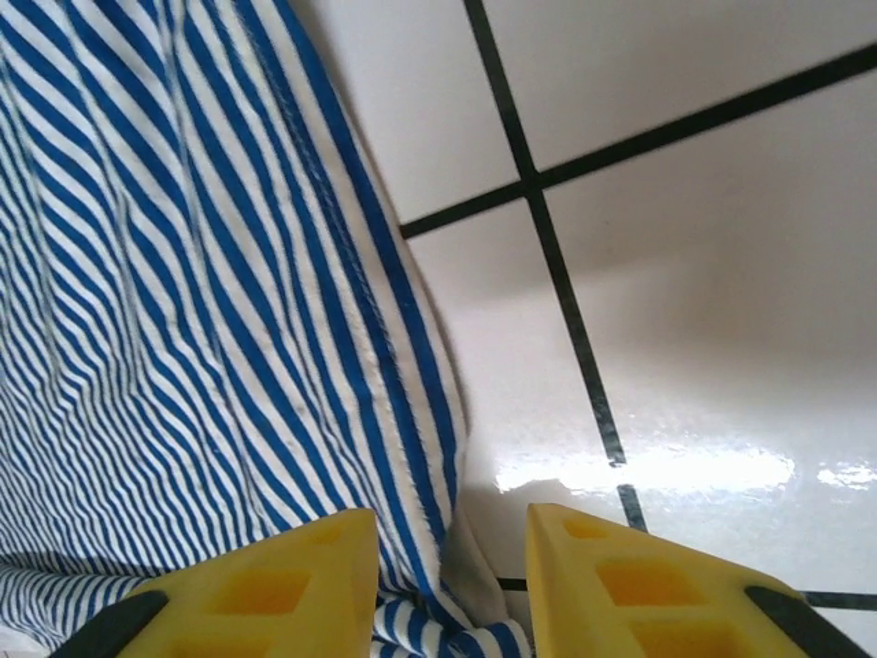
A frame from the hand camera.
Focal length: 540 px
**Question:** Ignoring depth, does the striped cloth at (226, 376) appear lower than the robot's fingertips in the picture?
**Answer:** no

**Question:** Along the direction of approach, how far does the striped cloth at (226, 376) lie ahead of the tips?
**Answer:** roughly 8.6 cm

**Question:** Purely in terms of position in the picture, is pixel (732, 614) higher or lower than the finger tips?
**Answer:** lower

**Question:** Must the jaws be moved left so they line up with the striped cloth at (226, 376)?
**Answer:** yes

